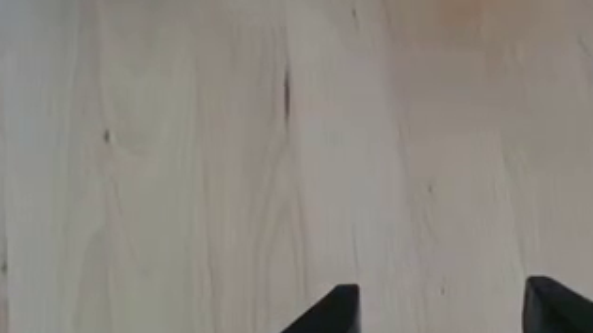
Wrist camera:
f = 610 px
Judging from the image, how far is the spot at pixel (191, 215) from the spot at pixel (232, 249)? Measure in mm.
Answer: 25 mm.
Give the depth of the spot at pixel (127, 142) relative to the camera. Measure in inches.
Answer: 12.0 in.
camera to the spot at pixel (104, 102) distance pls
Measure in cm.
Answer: 31.3 cm.
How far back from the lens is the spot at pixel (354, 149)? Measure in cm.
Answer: 29.0 cm.
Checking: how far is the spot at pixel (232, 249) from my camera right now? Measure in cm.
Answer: 28.5 cm.
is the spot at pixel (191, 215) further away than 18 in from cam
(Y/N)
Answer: N.
